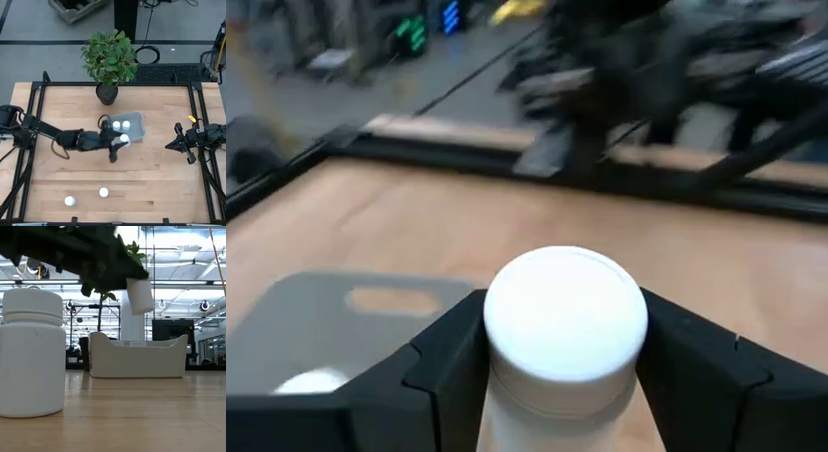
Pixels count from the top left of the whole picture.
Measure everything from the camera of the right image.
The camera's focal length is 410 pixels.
The real-world distance between the spot at pixel <462, 341> and the white pill bottle at <563, 328> is approximately twenty millimetres.
The real-world distance between the spot at pixel <591, 234> and the spot at pixel <596, 218> is approximately twenty-nine millimetres.
The real-world distance between the spot at pixel <707, 46> and the spot at pixel <319, 61> is approximately four thousand eighty-six millimetres.
The real-world distance between the spot at pixel <666, 326> and the spot at pixel <742, 270> is approximately three hundred forty-four millimetres.
In terms of distance to the camera, between the spot at pixel <591, 234> and the white pill bottle at <563, 328> the larger belongs to the spot at pixel <591, 234>.
The distance from the camera to the spot at pixel <666, 326> is eighty-two millimetres.
How much farther the spot at pixel <319, 61> is than the spot at pixel <596, 218> from the camera: three thousand one hundred fifty-four millimetres.
The distance from the camera to the spot at pixel <462, 341> comes out to seventy-five millimetres.
